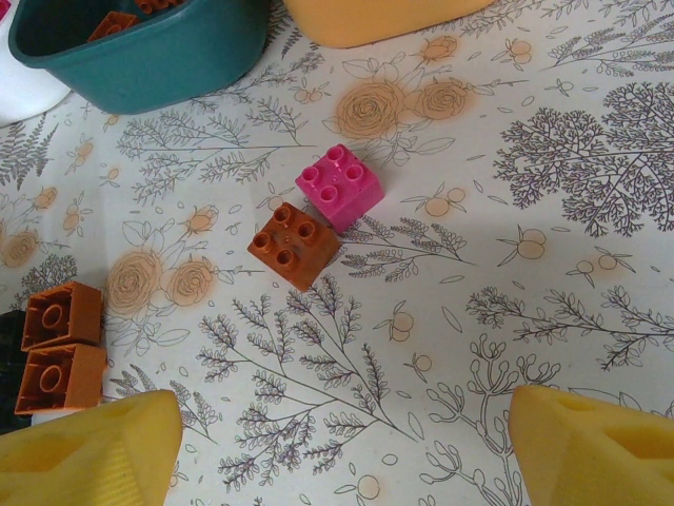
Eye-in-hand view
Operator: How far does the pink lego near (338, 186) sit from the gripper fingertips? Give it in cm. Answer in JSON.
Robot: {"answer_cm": 13.0}
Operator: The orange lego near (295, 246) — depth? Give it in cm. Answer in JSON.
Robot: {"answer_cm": 19.7}
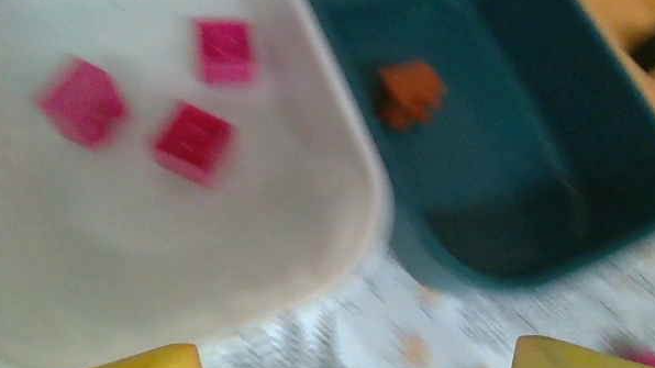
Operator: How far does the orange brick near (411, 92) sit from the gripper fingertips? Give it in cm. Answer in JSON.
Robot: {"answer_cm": 18.3}
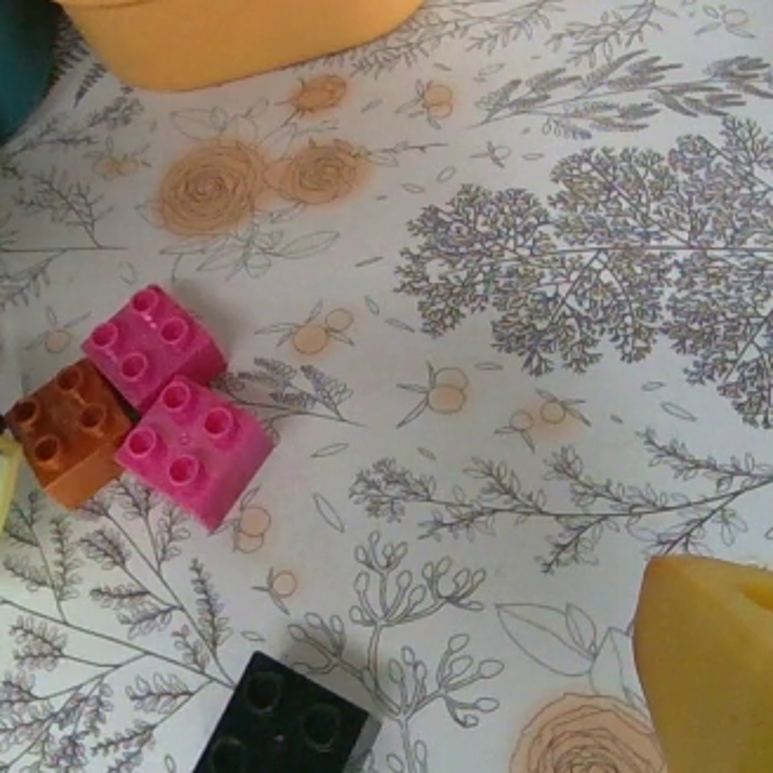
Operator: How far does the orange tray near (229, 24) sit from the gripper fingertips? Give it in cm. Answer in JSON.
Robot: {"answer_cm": 27.0}
